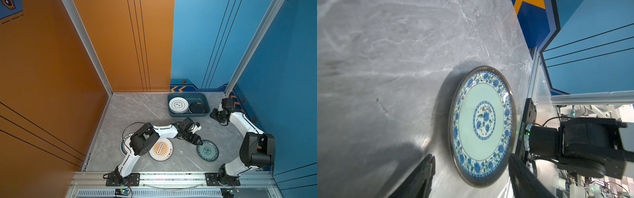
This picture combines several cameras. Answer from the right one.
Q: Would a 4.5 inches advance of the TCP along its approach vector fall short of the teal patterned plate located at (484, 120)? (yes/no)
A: No
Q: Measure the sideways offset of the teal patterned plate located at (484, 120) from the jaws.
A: For the teal patterned plate located at (484, 120): 2.1 centimeters right.
